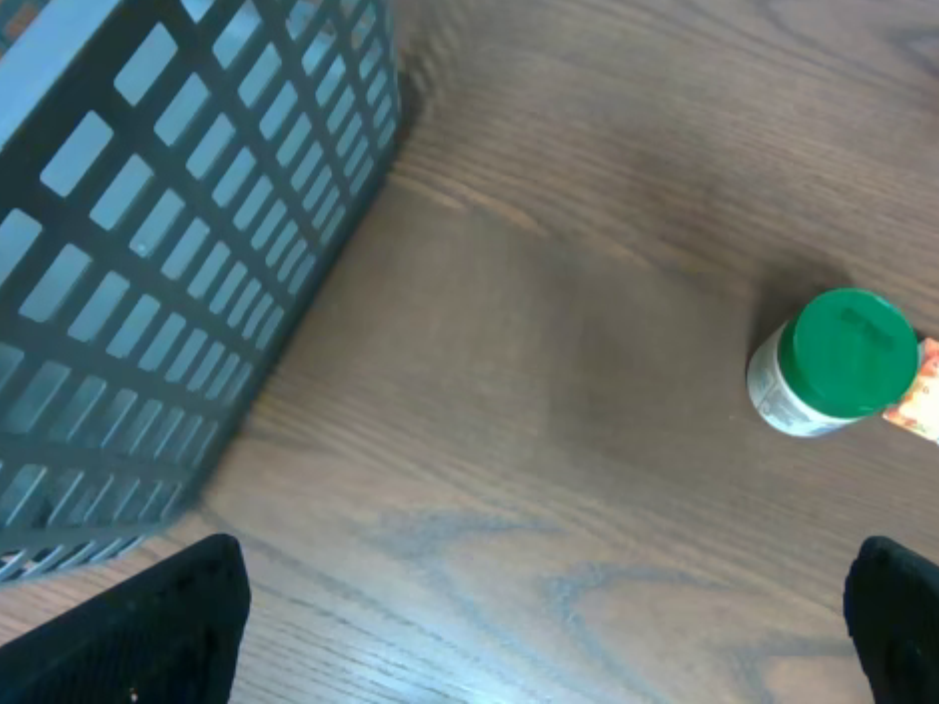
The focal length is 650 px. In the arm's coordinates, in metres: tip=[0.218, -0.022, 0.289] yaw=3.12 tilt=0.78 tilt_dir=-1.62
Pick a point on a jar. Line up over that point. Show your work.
Jar: pixel (832, 367)
Going straight down, the gripper lands at: (523, 565)
Offset right in the picture ≈ 0.155 m
Offset up in the picture ≈ 0.097 m
Picture right, in the arm's axes = (cos(yaw), sin(yaw)) = (cos(3.12), sin(3.12)) = (-1.000, 0.022)
Picture up, in the arm's axes = (-sin(yaw), cos(yaw)) = (-0.022, -1.000)
Move = offset right × picture right + offset up × picture up = 0.155 × (-1.000, 0.022) + 0.097 × (-0.022, -1.000) = (-0.157, -0.094) m
New position = tip + move = (0.218, -0.022) + (-0.157, -0.094) = (0.061, -0.116) m
Distance to move = √((-0.157)² + (-0.094)²) = 0.183 m
Lined up before moving (within 0.02 m)? 0.183 ≥ 0.02, so no
